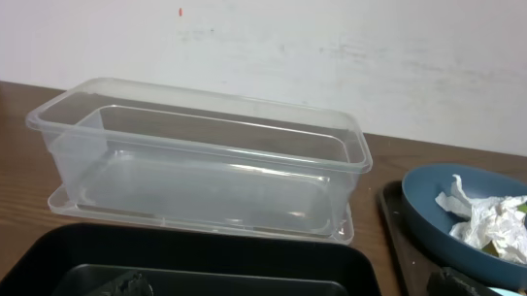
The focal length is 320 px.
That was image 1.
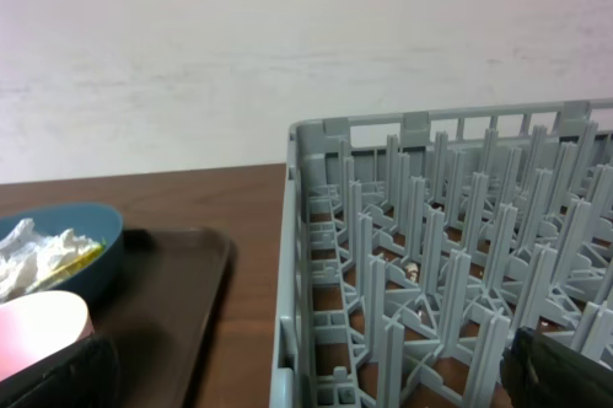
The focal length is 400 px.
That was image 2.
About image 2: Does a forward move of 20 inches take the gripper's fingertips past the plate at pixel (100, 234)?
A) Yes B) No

A)

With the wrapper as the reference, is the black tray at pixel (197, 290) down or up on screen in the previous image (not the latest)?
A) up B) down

B)

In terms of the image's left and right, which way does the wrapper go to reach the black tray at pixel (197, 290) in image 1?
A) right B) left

B)

